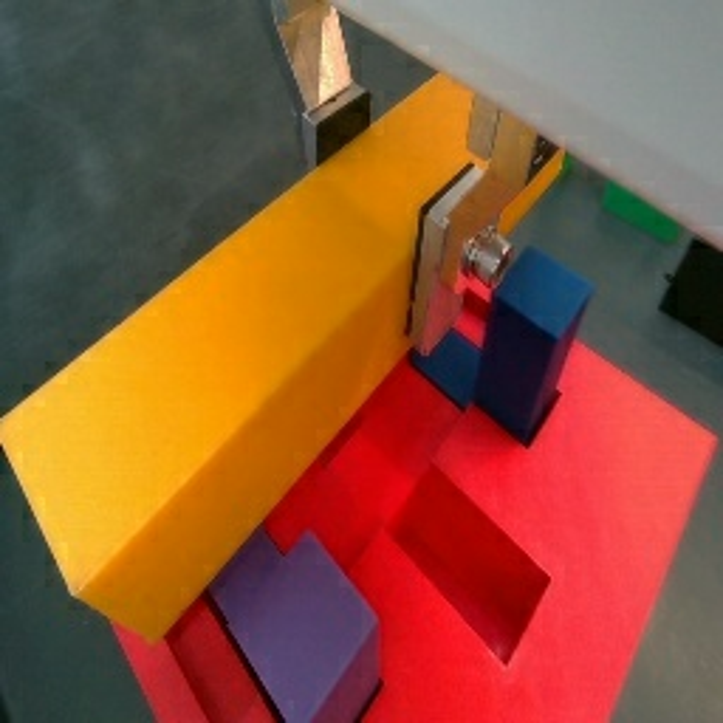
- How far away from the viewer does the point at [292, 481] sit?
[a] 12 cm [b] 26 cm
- [a] 12 cm
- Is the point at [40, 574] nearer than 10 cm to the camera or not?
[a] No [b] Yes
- [a] No
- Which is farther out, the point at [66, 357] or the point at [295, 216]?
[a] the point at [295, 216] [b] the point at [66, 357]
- [b] the point at [66, 357]
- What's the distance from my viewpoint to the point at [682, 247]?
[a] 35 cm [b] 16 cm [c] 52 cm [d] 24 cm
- [a] 35 cm
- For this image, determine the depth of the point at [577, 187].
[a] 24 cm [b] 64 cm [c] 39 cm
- [c] 39 cm
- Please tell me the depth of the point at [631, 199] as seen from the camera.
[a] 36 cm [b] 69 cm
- [a] 36 cm
